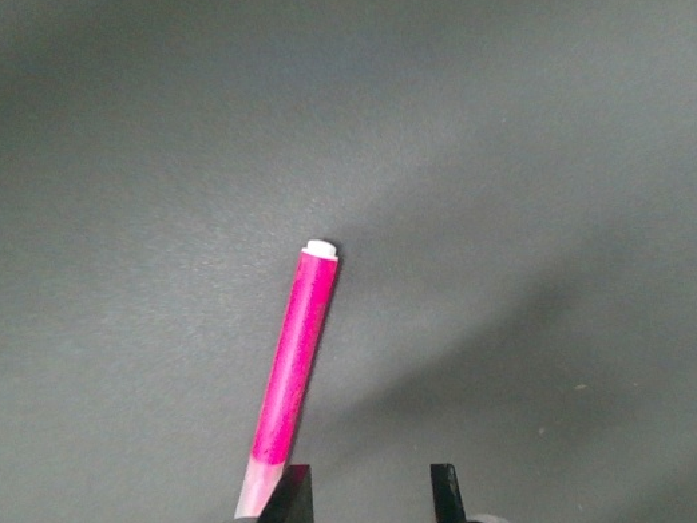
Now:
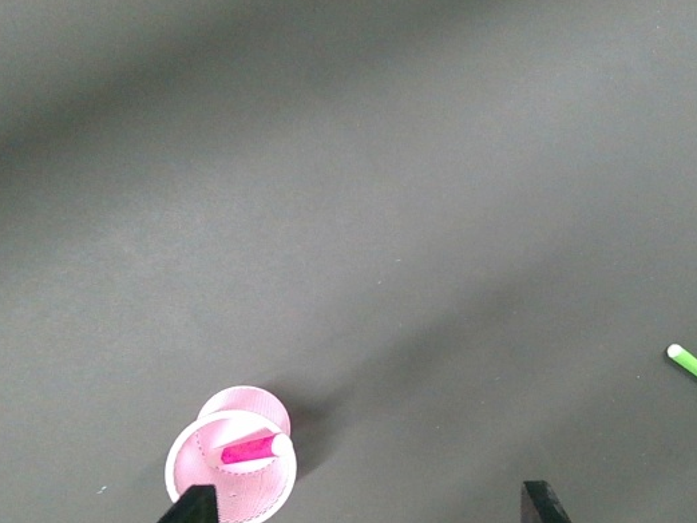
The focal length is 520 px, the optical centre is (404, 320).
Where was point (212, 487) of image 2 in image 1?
on the gripper
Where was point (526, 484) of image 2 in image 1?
on the gripper
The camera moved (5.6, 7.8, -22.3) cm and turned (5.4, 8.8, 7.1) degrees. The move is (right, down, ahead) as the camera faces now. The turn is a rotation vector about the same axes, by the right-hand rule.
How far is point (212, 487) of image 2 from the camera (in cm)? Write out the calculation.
Same point in image 1: it moves with the camera, so can't triangulate
Depth ≈ 15.0 cm
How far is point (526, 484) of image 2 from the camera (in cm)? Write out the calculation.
Same point in image 1: it moves with the camera, so can't triangulate
Depth ≈ 14.7 cm
